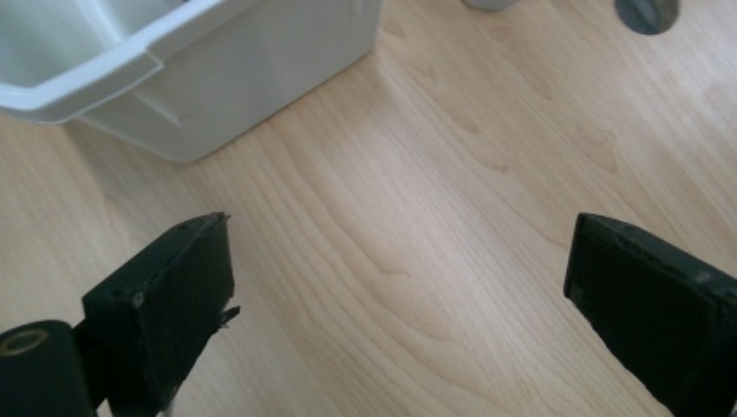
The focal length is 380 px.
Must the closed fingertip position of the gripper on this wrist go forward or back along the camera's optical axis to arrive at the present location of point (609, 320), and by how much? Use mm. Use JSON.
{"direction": "back", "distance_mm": 33}

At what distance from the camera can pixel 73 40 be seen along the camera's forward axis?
9.64 inches

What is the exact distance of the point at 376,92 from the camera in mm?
255

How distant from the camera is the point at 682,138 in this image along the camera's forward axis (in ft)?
0.86

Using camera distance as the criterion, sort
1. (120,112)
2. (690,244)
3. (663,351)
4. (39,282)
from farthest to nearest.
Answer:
(690,244)
(39,282)
(120,112)
(663,351)

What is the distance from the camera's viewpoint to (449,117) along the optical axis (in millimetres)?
256

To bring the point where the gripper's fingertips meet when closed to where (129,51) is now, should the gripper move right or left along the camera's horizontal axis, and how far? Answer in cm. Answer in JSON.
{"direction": "left", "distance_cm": 8.4}

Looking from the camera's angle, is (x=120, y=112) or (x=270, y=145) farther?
(x=270, y=145)

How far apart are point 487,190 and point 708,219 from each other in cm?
15.6

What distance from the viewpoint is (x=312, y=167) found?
0.25m

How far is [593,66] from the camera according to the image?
26.5 centimetres

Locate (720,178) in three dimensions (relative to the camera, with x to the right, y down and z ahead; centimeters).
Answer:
(24.7, -2.2, 26.2)

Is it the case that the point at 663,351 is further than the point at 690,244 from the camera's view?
No

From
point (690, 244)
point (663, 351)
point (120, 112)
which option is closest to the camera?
point (663, 351)

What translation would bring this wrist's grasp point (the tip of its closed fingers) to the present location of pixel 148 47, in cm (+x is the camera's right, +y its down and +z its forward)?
(-7.9, -6.0, 0.8)

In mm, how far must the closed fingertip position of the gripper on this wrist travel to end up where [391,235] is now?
134

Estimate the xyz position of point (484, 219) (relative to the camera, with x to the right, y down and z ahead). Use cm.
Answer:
(7.8, 0.7, 25.0)

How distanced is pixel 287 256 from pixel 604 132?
232 mm

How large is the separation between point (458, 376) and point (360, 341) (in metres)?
0.07

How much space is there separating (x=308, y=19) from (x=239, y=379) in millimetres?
207

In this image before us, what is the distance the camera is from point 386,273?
243mm

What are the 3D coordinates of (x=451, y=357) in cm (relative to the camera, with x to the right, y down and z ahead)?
(5.4, 9.4, 24.0)

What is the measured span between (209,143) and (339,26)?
10.2cm

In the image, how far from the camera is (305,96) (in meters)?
0.25

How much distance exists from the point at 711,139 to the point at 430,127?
201mm

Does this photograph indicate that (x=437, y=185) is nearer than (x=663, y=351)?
No

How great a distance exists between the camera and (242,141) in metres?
0.25
